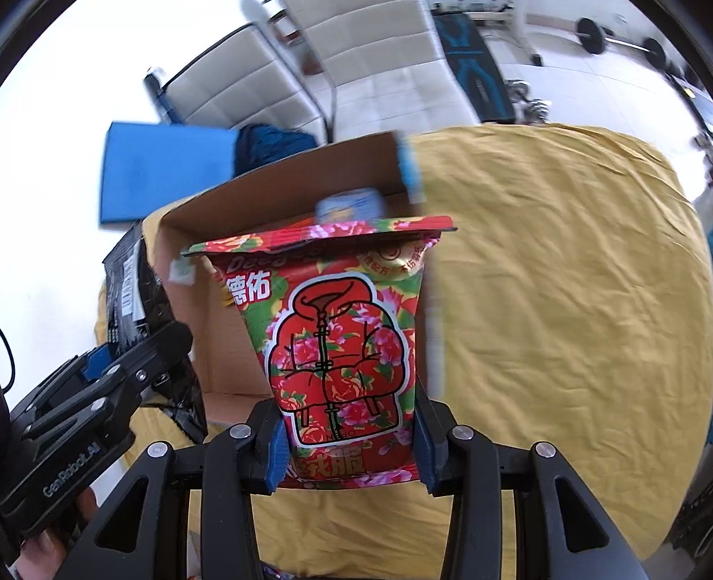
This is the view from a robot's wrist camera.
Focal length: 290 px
3D dist the red floral snack bag near <339, 342> to the wrinkled yellow cloth near <562, 290>:
0.263 m
distance the spot at <298, 249> to the spot at <307, 523>:
0.373 m
depth to the spot at <307, 523>:
0.276 m
dist the spot at <459, 170> to the spot at <527, 312>:
0.175 m
the spot at <298, 249> depth value:
0.082 m
shallower of the spot at <459, 170> and the wrinkled yellow cloth near <562, 290>:
the wrinkled yellow cloth near <562, 290>
